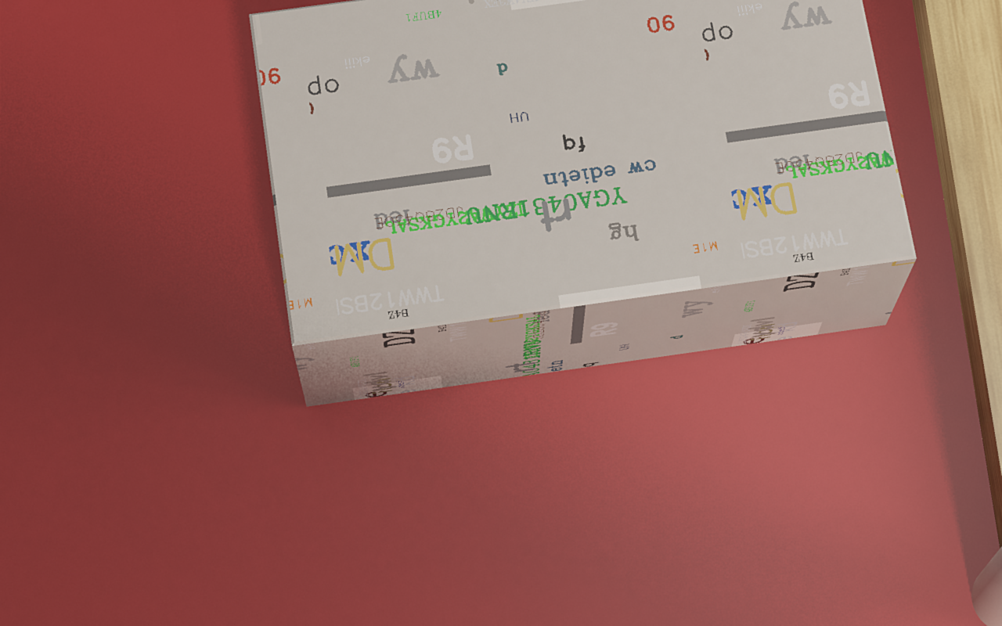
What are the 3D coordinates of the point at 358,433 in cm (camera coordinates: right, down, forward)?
(-4.1, 3.5, 74.8)

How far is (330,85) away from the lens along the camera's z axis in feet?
2.354

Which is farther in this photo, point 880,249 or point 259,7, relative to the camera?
point 259,7

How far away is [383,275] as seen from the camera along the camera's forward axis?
0.700m

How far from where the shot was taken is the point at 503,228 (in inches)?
27.74

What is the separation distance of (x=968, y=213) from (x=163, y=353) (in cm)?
23.6

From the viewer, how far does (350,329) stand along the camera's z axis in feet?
2.282

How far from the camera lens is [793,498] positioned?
0.742 meters

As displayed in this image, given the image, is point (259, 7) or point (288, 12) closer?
point (288, 12)

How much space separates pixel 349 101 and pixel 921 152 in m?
0.177

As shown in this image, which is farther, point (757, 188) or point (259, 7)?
point (259, 7)

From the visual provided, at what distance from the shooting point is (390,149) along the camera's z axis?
0.712 meters

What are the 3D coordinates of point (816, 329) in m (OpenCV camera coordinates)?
(0.091, 0.005, 0.752)

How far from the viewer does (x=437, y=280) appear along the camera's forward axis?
27.56 inches

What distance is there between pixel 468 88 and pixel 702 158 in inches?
2.64

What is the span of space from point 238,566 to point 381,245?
0.342ft

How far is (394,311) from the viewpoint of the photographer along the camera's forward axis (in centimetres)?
69.7

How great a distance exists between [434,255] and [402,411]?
6.6 centimetres

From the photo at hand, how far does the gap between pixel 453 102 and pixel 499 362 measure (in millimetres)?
76

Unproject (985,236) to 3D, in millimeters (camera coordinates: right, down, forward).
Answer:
(139, -22, 749)

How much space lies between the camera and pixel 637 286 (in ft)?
2.295
